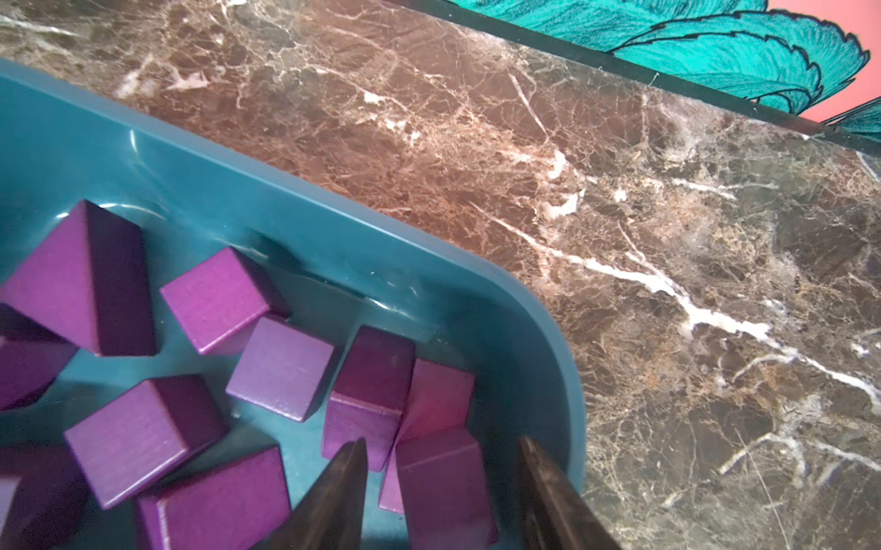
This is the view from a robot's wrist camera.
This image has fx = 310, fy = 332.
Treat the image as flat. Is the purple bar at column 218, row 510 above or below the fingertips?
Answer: The purple bar at column 218, row 510 appears below the fingertips in the image.
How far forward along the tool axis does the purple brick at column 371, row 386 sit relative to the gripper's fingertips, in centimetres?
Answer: About 3.2cm.
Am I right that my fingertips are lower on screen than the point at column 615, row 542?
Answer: No.
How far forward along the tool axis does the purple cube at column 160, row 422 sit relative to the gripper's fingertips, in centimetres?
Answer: About 1.4cm.
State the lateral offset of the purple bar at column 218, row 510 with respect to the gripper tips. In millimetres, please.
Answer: Just about 83mm to the left.
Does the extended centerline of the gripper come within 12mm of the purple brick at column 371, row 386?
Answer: no
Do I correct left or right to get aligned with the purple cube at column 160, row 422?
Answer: Left for the purple cube at column 160, row 422.
